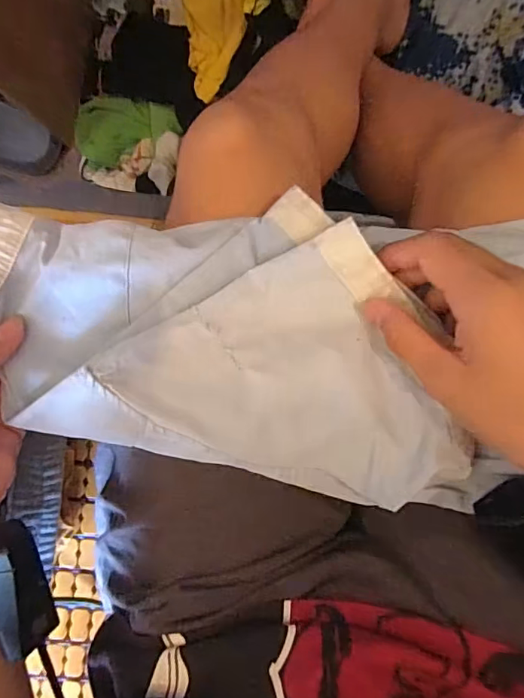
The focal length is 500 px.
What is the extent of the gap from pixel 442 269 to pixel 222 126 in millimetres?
180

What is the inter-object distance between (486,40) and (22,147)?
29.25 inches

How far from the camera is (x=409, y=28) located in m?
0.672

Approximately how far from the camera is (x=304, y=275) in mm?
299

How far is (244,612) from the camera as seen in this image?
12.79 inches

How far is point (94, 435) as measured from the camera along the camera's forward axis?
284 mm

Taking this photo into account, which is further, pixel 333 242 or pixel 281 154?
pixel 281 154

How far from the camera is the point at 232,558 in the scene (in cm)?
32.5

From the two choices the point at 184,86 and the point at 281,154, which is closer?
the point at 281,154

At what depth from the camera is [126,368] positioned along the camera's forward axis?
0.277 metres

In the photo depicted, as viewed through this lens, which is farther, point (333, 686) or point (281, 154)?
point (281, 154)

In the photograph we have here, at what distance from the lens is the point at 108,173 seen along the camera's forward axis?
0.872m

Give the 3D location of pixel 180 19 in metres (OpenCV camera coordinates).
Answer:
(-0.123, -0.496, 0.746)

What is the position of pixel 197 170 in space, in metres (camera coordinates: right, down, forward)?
(-0.045, -0.125, 0.349)

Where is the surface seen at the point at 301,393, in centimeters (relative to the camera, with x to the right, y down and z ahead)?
(2.2, 2.5, 29.1)

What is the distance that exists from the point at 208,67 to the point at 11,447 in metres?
0.653

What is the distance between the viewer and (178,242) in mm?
306

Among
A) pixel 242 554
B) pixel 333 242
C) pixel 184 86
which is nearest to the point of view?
pixel 333 242

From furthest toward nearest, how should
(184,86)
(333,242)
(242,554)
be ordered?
(184,86), (242,554), (333,242)

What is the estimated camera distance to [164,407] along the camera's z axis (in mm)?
282

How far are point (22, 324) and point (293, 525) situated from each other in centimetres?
21.3

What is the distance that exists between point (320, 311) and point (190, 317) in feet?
0.252

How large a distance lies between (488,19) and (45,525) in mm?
788
